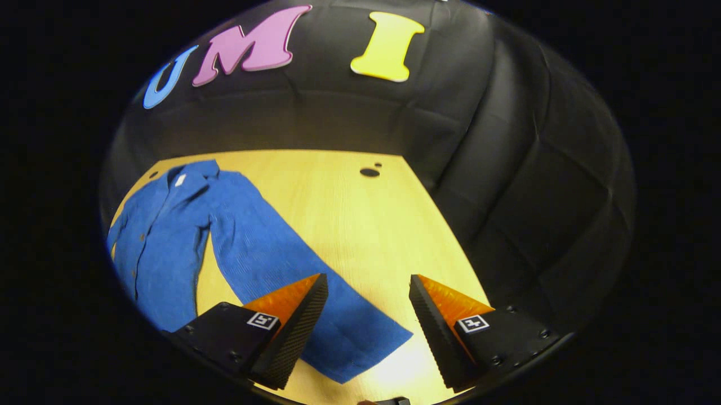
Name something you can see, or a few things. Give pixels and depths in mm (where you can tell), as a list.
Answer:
- yellow wooden table (348, 225): 312 mm
- blue shirt (163, 236)

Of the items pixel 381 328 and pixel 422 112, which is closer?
pixel 381 328

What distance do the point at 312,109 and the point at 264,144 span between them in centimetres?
20.7

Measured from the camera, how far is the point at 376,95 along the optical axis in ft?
1.36

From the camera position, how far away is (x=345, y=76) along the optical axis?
35.7cm

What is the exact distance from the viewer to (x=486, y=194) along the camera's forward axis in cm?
50.0

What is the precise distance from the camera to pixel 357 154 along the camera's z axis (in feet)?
1.84

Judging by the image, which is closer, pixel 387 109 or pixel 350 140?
pixel 387 109

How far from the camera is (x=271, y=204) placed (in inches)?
12.76

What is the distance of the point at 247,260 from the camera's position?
8.39 inches

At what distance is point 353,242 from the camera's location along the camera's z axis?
0.28 meters

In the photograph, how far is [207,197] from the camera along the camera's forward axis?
0.29 m

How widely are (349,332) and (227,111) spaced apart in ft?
2.19

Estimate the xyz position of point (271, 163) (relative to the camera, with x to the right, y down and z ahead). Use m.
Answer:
(-0.257, -0.140, 0.452)

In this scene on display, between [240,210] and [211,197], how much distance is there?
0.10 meters

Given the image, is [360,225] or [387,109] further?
[387,109]

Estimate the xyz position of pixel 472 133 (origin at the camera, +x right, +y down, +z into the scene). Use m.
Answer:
(0.379, -0.288, 0.486)

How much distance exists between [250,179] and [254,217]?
0.527 ft
